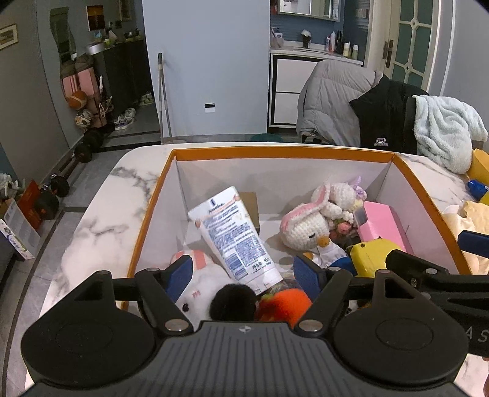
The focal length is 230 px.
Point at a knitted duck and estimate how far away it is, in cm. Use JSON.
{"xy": [306, 226], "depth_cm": 25.6}
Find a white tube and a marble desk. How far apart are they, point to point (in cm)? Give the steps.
White tube: at (235, 235), depth ≈ 23.3 cm
Marble desk: at (101, 214), depth ≈ 34.3 cm
Gap in the image plane ≈ 24.2 cm
Depth gap = 34.3 - 23.3 = 11.0 cm
Total distance = sqrt(gap in the image plane^2 + depth gap^2) = sqrt(24.2^2 + 11.0^2) = 26.6 cm
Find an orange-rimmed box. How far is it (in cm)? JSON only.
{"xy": [171, 171], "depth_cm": 24.8}
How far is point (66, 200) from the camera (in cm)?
144.2
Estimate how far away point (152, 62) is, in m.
1.391
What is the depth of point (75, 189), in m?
1.535
